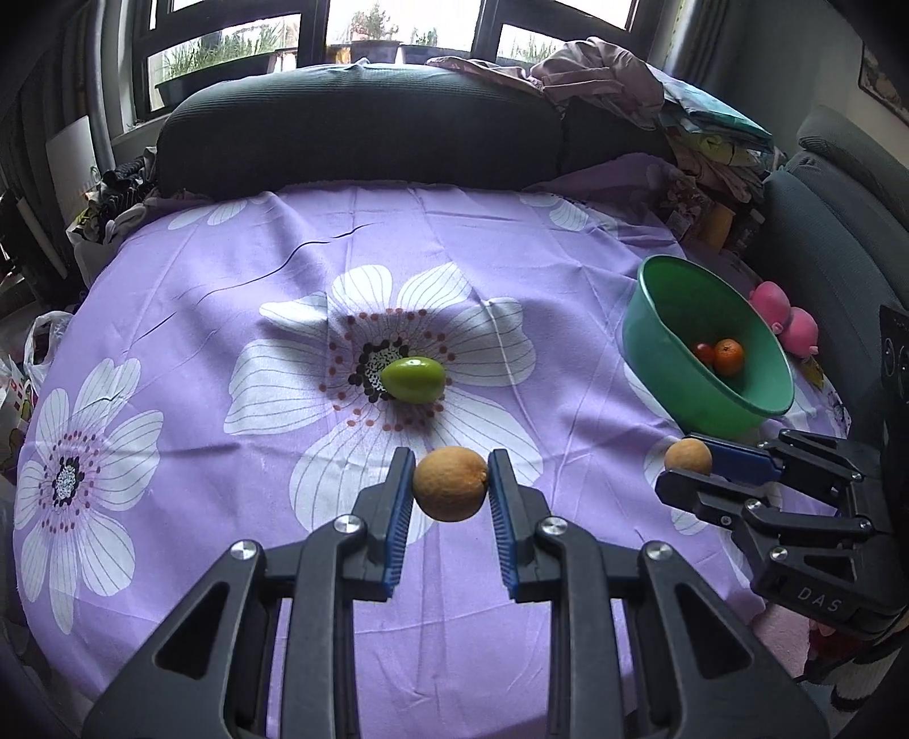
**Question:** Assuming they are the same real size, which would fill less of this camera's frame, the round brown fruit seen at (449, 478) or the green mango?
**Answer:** the green mango

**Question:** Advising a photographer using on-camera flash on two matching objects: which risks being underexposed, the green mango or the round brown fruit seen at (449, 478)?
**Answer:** the green mango

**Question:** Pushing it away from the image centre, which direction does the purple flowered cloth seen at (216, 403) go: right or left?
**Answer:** left

